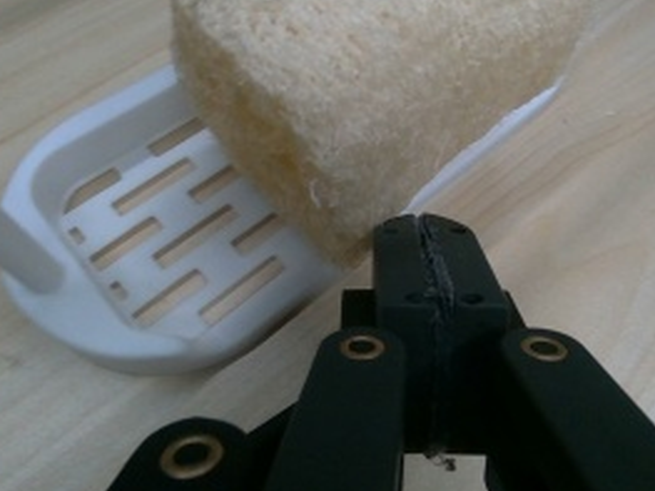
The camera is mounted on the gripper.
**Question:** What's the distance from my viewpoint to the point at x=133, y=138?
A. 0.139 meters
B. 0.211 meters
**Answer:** A. 0.139 meters

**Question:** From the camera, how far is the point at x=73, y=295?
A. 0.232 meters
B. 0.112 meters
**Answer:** B. 0.112 meters

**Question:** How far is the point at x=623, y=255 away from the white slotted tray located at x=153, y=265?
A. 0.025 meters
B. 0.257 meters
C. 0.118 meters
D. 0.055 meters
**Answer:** C. 0.118 meters

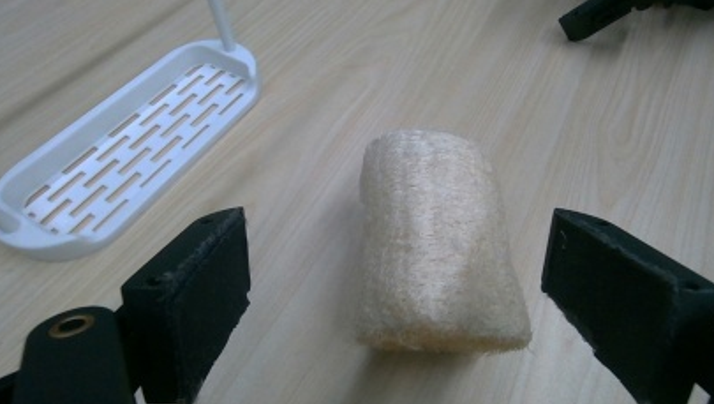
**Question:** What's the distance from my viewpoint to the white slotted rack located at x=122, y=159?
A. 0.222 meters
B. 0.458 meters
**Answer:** A. 0.222 meters

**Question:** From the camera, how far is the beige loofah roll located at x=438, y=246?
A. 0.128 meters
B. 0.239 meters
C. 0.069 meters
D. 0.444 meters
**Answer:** A. 0.128 meters

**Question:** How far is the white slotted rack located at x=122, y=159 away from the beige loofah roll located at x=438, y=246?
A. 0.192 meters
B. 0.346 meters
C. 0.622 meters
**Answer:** A. 0.192 meters

